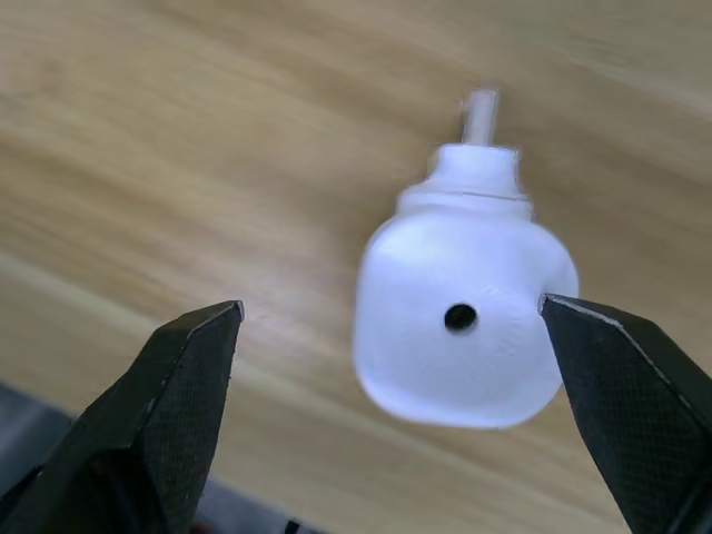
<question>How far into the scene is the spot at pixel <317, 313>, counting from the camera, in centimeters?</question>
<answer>16.4 cm</answer>
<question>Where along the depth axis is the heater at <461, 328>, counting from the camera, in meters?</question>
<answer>0.108 m</answer>
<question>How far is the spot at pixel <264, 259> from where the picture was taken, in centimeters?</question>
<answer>16.1 cm</answer>
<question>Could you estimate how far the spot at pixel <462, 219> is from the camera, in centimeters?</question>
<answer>10.7 cm</answer>
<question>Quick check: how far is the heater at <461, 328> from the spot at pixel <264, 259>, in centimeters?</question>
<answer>8.2 cm</answer>
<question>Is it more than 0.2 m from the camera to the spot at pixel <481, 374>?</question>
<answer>no</answer>
